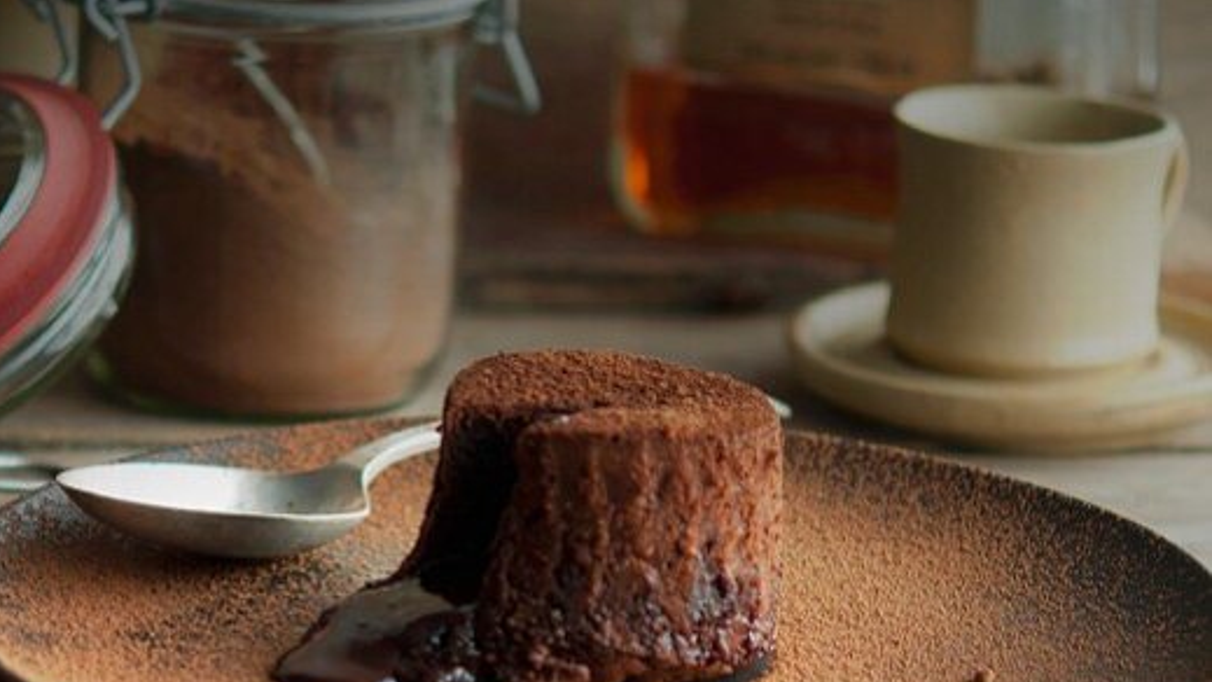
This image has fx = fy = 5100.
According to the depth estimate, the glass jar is 108.6 centimeters from the camera.
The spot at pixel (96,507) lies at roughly 96.1 centimeters from the camera.
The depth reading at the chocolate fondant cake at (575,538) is 92.2 centimeters.
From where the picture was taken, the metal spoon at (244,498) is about 98.5 centimeters away.
